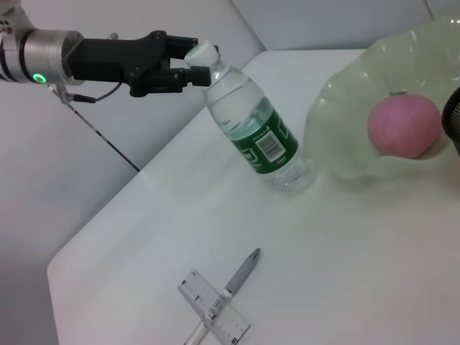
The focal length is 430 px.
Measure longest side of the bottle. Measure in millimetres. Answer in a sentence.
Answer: It measures roughly 194 mm.
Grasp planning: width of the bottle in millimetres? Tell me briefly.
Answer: roughly 55 mm
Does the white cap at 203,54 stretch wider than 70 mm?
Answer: No
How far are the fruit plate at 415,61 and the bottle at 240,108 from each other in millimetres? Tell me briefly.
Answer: Estimated: 212 mm.
